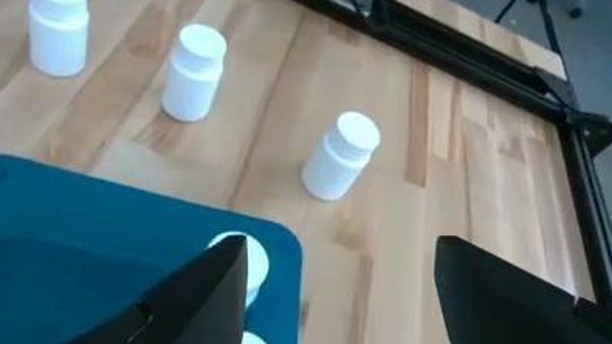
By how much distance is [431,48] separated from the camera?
0.606 metres

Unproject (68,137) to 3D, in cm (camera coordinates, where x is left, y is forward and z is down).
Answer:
(17.3, 36.7, -2.5)

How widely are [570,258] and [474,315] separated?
46.8 centimetres

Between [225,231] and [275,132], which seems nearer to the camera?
[225,231]

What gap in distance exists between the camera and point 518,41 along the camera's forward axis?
73.5cm

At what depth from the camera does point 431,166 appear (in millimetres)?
499

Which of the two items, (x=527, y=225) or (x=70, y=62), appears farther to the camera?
(x=527, y=225)

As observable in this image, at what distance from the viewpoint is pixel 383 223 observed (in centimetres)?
42.9

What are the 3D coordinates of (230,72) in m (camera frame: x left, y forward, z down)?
(0.071, 0.474, -0.094)

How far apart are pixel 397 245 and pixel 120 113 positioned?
0.248 metres

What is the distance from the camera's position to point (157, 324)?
0.065m

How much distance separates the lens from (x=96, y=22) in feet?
1.471

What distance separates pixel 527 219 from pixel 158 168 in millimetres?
360

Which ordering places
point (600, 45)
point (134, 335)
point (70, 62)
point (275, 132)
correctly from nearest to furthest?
point (134, 335) < point (70, 62) < point (275, 132) < point (600, 45)

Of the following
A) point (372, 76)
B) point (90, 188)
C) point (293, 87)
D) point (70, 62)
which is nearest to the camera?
point (90, 188)

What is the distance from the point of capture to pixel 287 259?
299 mm

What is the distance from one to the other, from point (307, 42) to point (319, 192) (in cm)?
20.6

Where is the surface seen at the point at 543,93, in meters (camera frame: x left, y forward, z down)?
(-0.304, 0.646, -0.100)

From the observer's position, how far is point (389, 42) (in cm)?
60.1

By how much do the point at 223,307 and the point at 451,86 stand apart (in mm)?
569

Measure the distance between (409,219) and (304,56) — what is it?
20.5 cm

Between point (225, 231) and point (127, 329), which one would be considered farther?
point (225, 231)

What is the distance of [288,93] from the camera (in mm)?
486
